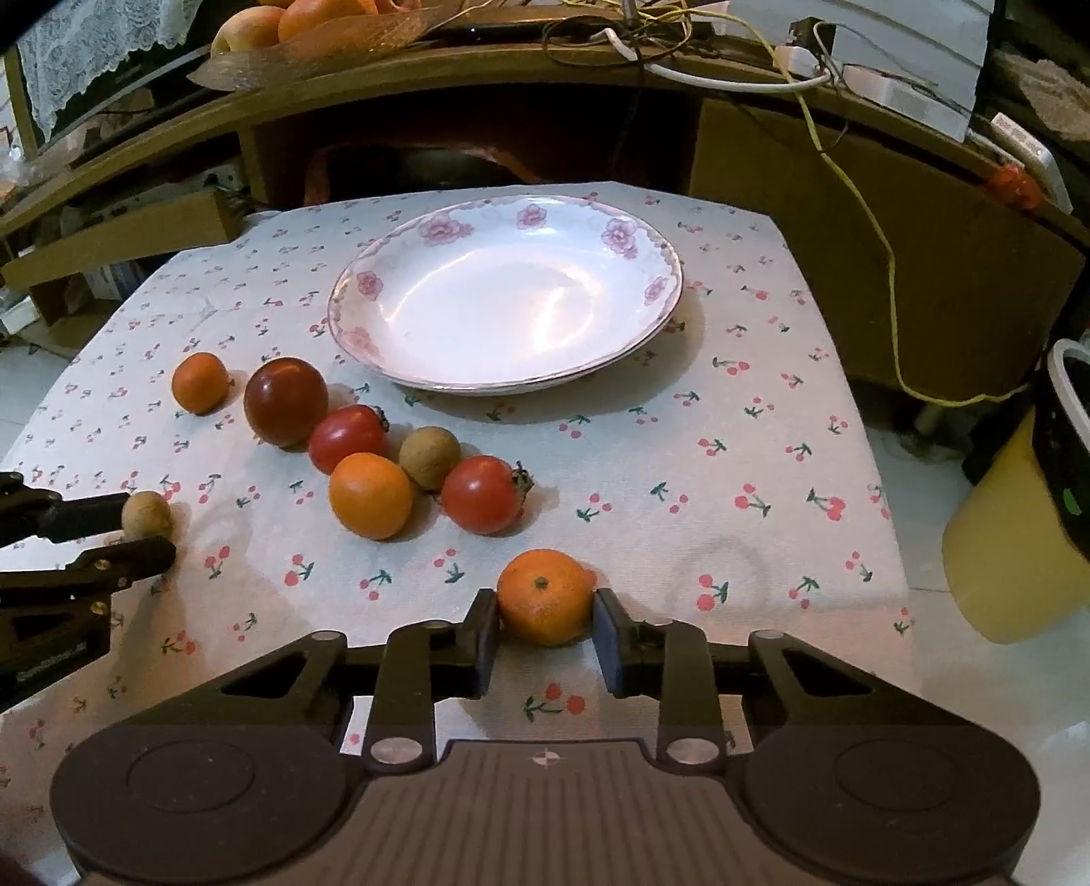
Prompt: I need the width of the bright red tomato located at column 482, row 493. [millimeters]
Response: 28mm

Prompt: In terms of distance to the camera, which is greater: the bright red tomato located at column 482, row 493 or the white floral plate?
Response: the white floral plate

